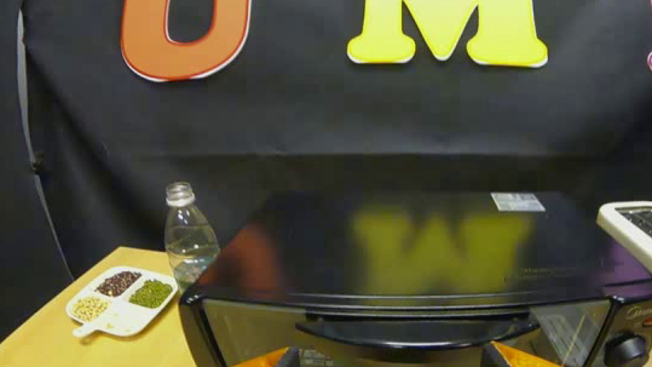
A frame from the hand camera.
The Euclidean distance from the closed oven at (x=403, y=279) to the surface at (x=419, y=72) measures 438 mm.
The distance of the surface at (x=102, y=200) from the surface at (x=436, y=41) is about 706 mm.
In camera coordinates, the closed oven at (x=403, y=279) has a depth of 223 mm.
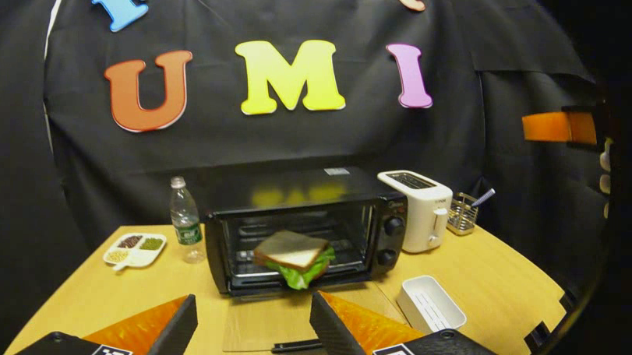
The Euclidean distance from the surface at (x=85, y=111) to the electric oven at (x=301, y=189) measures 760 mm.
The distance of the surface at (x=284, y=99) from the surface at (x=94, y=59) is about 685 mm.
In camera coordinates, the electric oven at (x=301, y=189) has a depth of 421 mm.
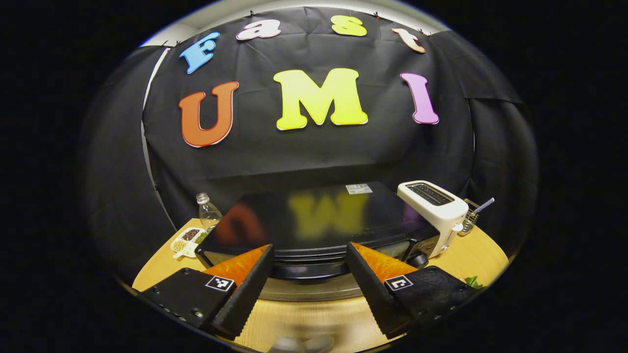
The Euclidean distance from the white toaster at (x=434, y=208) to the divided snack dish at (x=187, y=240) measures 653 mm.
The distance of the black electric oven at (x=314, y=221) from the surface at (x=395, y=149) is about 492 mm.
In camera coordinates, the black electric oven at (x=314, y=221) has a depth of 199 mm.
